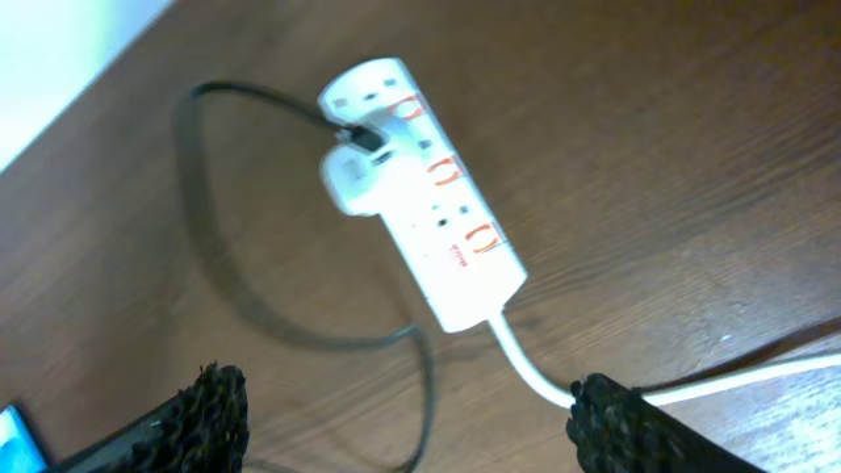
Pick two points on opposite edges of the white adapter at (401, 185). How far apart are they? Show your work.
True span ≈ 21.1 cm
Edges: (336, 77), (482, 321)
Span in the image = √((482 − 336)² + (321 − 77)²) = 284 px
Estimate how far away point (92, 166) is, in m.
0.44
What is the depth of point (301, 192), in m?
0.36
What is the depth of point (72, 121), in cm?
45.0
